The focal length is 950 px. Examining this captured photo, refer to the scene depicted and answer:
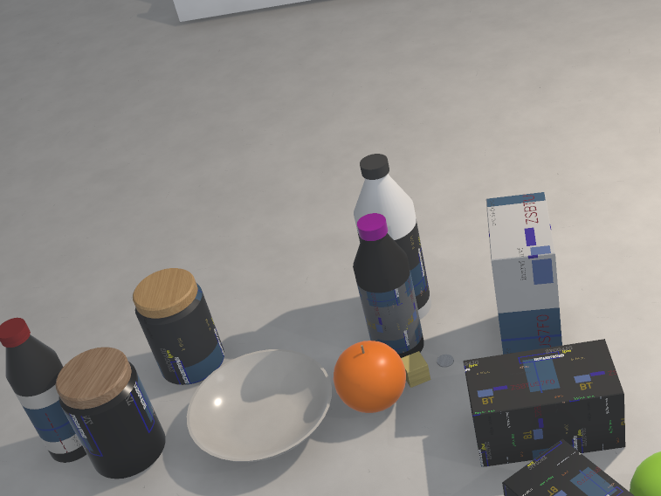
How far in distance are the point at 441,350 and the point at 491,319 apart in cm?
7.1

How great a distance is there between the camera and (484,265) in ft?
3.786

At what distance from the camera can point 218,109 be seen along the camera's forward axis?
1.612 metres

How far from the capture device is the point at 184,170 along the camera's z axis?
1.475m

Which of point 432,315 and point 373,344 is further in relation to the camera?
point 432,315

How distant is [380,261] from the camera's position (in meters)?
0.974

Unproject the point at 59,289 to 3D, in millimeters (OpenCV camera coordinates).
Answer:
(-368, 56, 1293)

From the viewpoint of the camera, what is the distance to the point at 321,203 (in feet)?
4.361

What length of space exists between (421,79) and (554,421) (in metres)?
0.804

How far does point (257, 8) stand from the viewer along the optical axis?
6.187 feet

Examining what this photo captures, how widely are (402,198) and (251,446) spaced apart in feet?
1.006

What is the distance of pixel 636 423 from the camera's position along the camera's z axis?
0.923 m

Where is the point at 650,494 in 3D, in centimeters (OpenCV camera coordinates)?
(26.4, 20.4, 78.8)

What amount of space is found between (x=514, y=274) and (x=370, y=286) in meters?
0.155

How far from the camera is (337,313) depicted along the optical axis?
1.139 metres

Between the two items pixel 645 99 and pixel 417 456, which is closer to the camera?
pixel 417 456

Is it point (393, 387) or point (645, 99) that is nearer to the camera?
point (393, 387)
